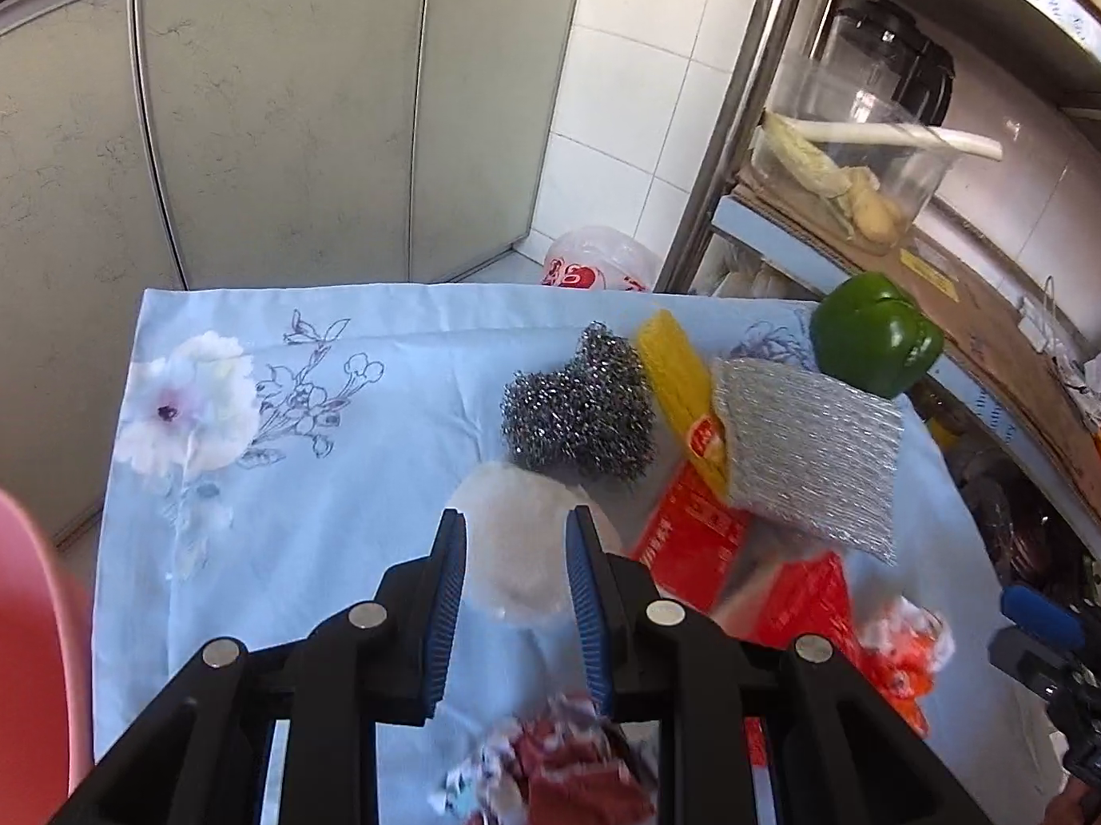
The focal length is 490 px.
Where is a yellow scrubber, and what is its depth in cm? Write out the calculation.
Location: (675, 370)
Edge pixels: (650, 318), (726, 478)
Span in the image = sqrt((726 - 650)**2 + (478 - 318)**2) = 177 px
True span ~ 7.0 cm
Distance from the camera = focal length * true span / span in the image = 490 * 7.0 / 177 = 19.4 cm
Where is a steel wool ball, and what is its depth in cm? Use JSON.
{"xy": [579, 410], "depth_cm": 19.8}
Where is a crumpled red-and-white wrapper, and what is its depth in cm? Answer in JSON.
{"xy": [555, 793], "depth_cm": 10.1}
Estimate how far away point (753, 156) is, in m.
0.43
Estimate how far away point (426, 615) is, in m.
0.08
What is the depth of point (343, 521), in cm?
18.6
